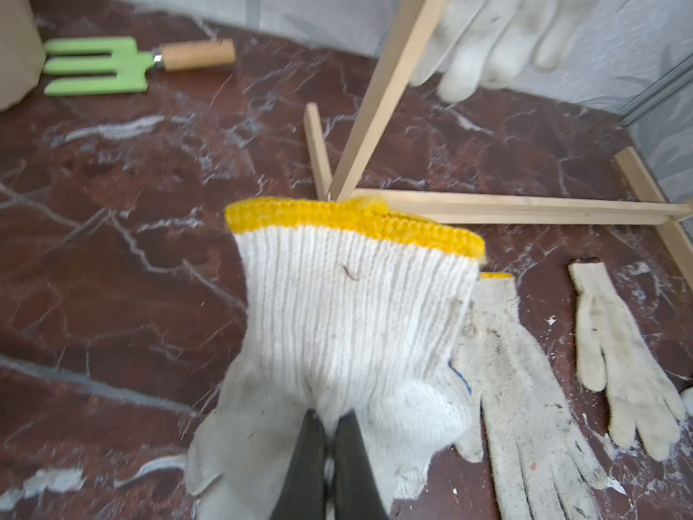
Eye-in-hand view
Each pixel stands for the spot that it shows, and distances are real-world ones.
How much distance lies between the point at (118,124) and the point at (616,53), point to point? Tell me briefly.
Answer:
About 32.3 inches apart.
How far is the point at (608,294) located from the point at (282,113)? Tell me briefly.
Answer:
I get 18.9 inches.
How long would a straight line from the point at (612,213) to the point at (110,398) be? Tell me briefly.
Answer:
My estimate is 24.6 inches.
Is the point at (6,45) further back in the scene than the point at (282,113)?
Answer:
no
